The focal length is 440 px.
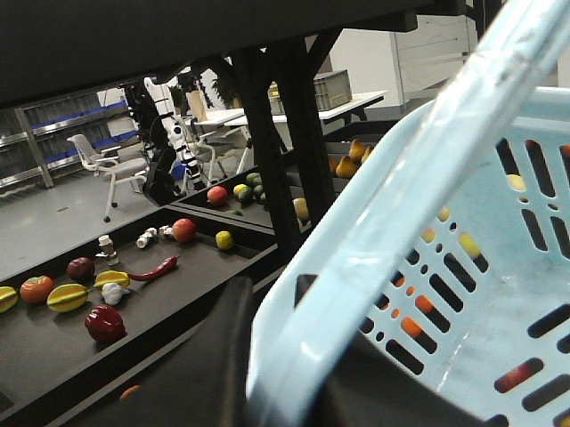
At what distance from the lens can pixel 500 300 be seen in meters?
0.31

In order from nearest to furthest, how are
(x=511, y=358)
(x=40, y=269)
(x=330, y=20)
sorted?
(x=511, y=358) < (x=330, y=20) < (x=40, y=269)

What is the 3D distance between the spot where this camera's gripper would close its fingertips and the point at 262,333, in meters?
0.11

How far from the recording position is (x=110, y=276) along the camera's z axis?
3.931ft

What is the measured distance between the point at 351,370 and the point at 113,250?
144.9 centimetres

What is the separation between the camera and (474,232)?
1.110 feet

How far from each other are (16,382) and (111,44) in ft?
2.92

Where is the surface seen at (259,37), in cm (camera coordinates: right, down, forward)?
(-2.0, -16.0, 45.6)

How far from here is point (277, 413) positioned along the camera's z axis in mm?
80

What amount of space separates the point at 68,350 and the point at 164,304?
229 millimetres

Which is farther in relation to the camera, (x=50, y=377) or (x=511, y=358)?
(x=50, y=377)

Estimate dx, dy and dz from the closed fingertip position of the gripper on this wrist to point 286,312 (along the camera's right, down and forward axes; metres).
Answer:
(0.004, 0.031, 0.103)

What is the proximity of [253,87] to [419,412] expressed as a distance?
2.845 ft

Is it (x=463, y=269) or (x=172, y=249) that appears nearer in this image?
(x=463, y=269)

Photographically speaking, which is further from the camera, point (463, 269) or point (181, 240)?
point (181, 240)

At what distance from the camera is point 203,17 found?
15.51 inches

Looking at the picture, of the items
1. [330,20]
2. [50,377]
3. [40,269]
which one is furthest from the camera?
[40,269]

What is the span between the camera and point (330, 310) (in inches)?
3.69

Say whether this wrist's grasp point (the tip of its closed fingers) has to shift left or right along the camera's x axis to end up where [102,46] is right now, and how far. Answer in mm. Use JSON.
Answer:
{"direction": "left", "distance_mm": 133}

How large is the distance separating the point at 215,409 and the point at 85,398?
883mm

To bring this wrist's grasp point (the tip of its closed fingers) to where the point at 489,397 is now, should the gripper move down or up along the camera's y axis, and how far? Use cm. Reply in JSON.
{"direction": "down", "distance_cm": 9.7}

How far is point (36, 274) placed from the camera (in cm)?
135.6

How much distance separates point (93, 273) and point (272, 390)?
1407mm

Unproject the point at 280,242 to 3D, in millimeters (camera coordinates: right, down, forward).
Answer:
(6, 120, 1054)

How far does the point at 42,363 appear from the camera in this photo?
0.98 metres

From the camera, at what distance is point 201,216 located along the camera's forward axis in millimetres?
1446

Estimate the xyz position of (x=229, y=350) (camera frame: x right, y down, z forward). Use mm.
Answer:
(-9, 28, 79)
